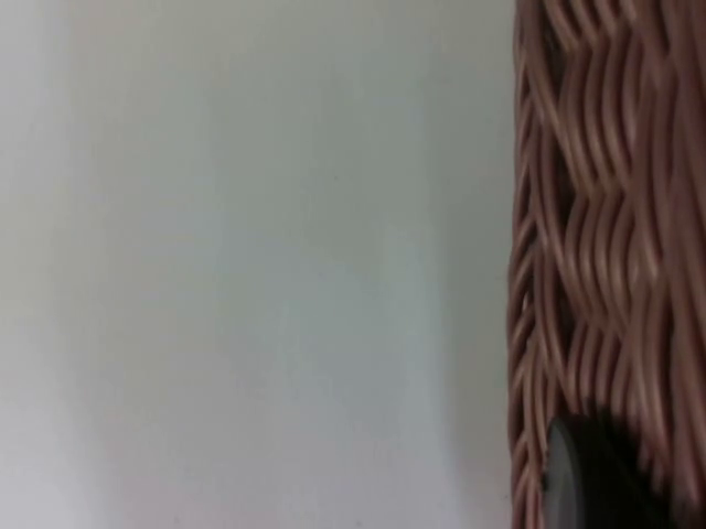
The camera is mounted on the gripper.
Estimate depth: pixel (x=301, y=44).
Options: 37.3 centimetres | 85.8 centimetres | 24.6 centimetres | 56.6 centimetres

24.6 centimetres

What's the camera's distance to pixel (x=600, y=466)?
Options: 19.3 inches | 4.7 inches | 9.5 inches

4.7 inches

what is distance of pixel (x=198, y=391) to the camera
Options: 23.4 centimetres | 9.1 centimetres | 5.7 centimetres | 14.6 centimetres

23.4 centimetres

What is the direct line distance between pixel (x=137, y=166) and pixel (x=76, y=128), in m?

0.022 metres.

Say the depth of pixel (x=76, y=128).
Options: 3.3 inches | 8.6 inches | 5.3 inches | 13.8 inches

8.6 inches

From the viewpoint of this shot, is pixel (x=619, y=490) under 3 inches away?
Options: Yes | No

No

